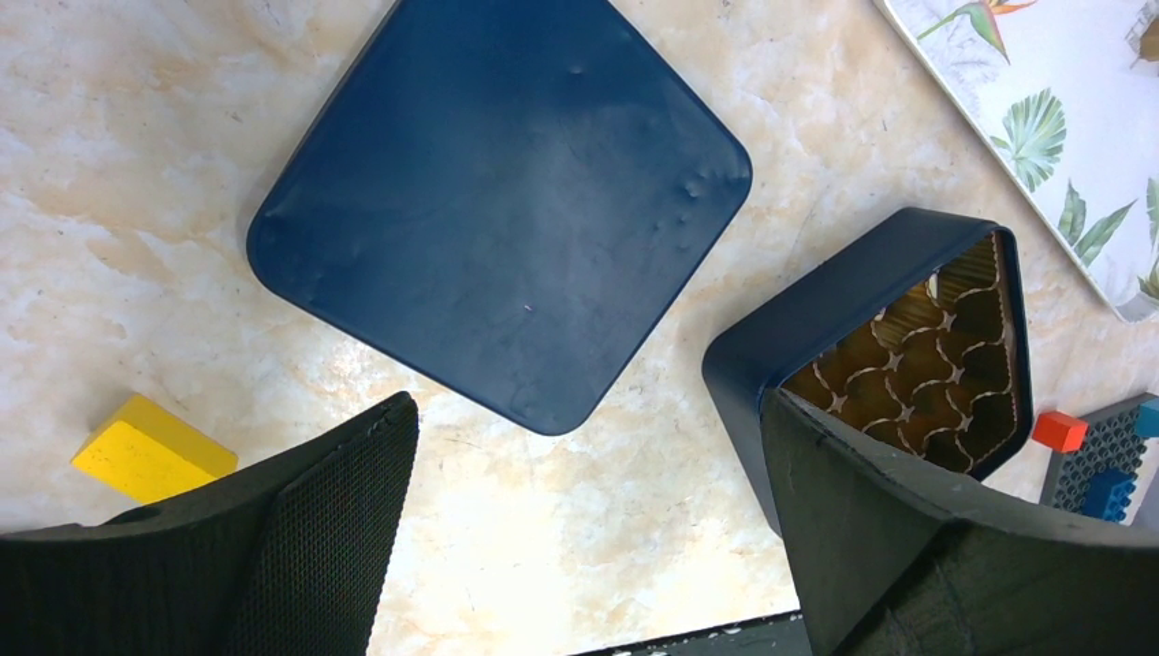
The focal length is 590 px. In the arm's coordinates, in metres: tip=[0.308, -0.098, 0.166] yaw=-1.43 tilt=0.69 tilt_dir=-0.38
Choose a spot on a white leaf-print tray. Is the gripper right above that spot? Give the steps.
White leaf-print tray: pixel (1044, 75)
Where the gripper would land: (471, 288)
Offset right in the picture ≈ 0.368 m
Offset up in the picture ≈ 0.111 m
Picture right, in the arm's axes = (cos(yaw), sin(yaw)) = (cos(-1.43), sin(-1.43)) = (0.140, -0.990)
Picture up, in the arm's axes = (-sin(yaw), cos(yaw)) = (0.990, 0.140)
Move = offset right × picture right + offset up × picture up = 0.368 × (0.140, -0.990) + 0.111 × (0.990, 0.140) = (0.161, -0.349) m
Target = tip + move = (0.308, -0.098) + (0.161, -0.349) = (0.469, -0.447) m
Distance to move = √(0.161² + (-0.349)²) = 0.384 m
Lined up (within 0.02 m)? 0.384 ≥ 0.02, so no
